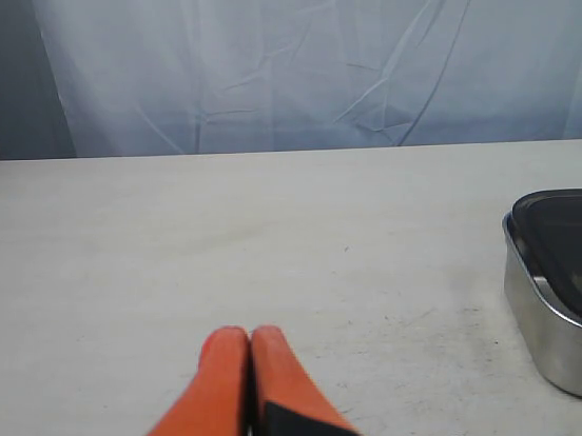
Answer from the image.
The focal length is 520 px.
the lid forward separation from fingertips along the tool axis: 24.3 cm
